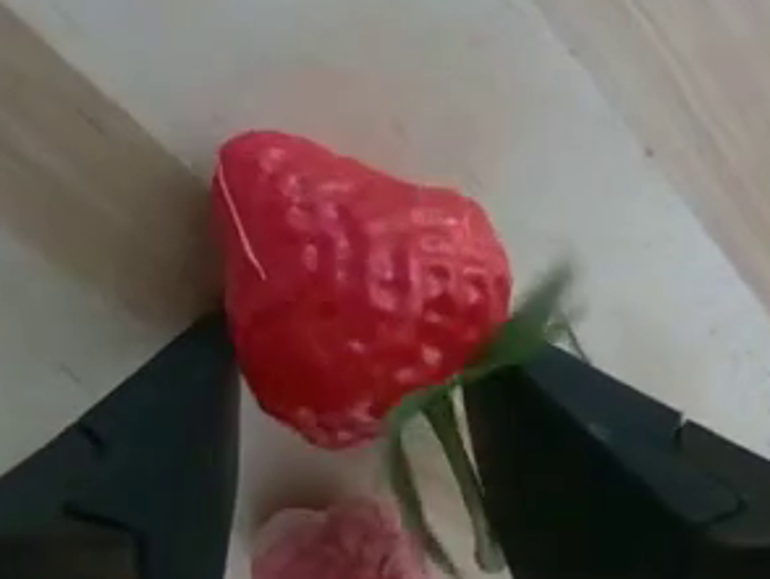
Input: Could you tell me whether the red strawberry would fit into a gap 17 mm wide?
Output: Nope
